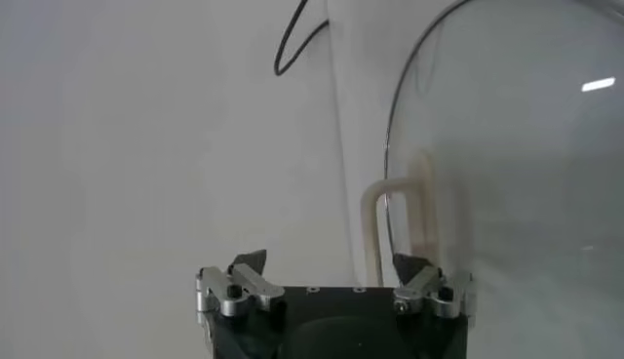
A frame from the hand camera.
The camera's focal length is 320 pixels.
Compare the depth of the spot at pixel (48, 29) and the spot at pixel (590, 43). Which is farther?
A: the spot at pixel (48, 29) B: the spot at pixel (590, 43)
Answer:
A: the spot at pixel (48, 29)
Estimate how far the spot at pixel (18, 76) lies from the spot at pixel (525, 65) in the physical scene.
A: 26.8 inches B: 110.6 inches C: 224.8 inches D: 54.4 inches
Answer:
A: 26.8 inches
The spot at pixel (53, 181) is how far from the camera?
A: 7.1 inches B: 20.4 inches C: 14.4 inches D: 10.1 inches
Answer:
B: 20.4 inches
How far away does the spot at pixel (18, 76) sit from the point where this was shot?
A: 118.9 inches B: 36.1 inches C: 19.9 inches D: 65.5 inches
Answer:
C: 19.9 inches
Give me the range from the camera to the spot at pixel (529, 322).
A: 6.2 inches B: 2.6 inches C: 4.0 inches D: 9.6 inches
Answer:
A: 6.2 inches
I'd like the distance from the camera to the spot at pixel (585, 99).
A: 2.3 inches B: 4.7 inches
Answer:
B: 4.7 inches
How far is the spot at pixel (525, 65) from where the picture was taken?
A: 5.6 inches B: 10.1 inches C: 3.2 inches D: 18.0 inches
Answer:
A: 5.6 inches
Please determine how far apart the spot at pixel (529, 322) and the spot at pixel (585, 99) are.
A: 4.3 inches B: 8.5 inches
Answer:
A: 4.3 inches
